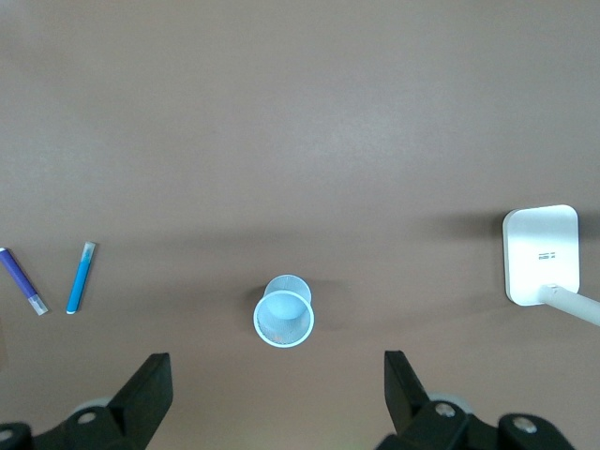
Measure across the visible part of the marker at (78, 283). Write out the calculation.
Physical span ≈ 13.1 cm
Endpoints: (70, 313), (91, 242)
Span in the image = √((91 - 70)² + (313 - 242)²) = 74 px
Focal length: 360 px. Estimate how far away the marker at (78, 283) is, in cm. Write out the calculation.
Distance from the camera = focal length × physical span / span in the image = 360 × 13.1 / 74 = 63.7 cm
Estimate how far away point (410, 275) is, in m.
0.627
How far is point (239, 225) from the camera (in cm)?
61.7
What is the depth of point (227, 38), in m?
0.576
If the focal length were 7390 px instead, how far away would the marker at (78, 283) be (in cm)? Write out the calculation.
Distance from the camera = focal length × physical span / span in the image = 7390 × 13.1 / 74 = 1308.2 cm
